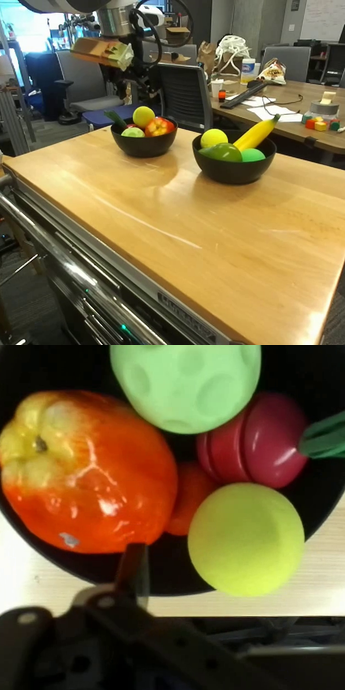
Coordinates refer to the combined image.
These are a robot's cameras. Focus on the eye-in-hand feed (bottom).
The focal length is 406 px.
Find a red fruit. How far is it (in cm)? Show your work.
Pixel: (93, 472)
Endpoints: (0, 472), (177, 472)
Apparent size = 177 - 0 = 177 px
Actual size ≈ 7.6 cm
Depth = focal length · actual size / apparent size = 406 · 7.6 / 177 = 17.4 cm
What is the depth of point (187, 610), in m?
0.351
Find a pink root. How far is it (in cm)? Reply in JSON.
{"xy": [274, 438], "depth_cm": 19.4}
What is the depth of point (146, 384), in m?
0.168
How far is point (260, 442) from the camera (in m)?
0.195
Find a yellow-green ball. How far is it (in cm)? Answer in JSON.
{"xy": [245, 538], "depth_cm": 19.3}
